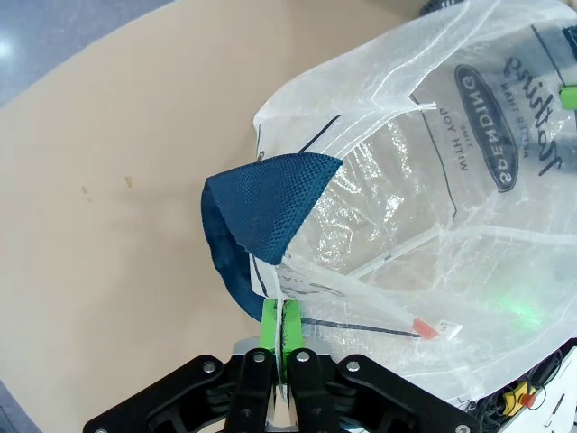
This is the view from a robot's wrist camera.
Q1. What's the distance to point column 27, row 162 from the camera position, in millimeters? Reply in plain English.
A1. Point column 27, row 162 sits 311 mm from the camera.

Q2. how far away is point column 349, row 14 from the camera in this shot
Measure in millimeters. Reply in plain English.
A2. In this image, the depth of point column 349, row 14 is roughly 377 mm.

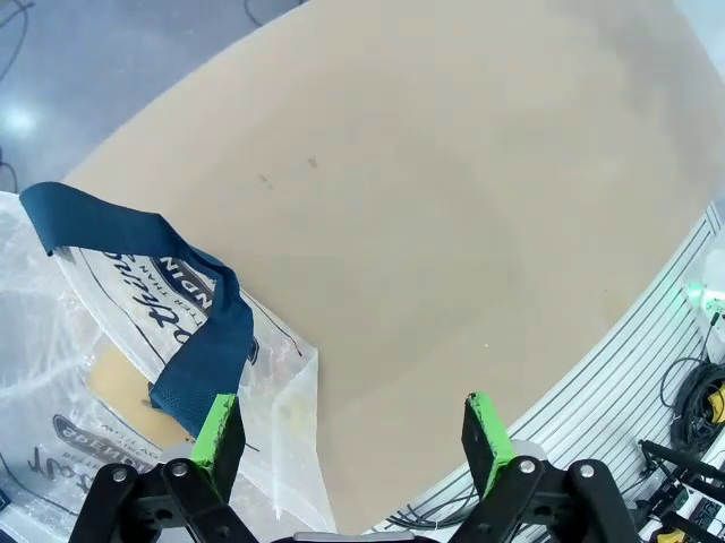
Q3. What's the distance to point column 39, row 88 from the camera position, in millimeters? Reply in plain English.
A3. Point column 39, row 88 sits 1047 mm from the camera.

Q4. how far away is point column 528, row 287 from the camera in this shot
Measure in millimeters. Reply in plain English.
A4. In this image, the depth of point column 528, row 287 is roughly 482 mm.

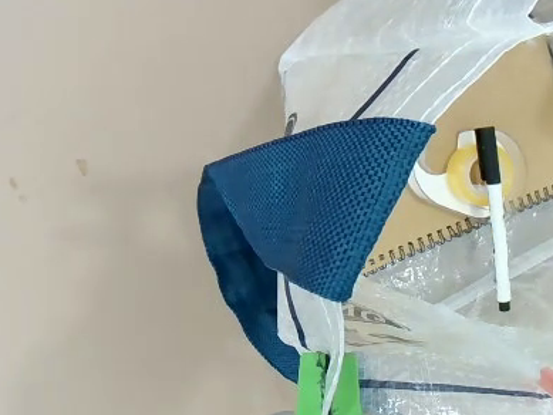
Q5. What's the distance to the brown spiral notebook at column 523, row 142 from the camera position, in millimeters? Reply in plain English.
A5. The brown spiral notebook at column 523, row 142 sits 368 mm from the camera.

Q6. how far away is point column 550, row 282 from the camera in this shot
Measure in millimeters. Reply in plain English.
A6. In this image, the depth of point column 550, row 282 is roughly 364 mm.

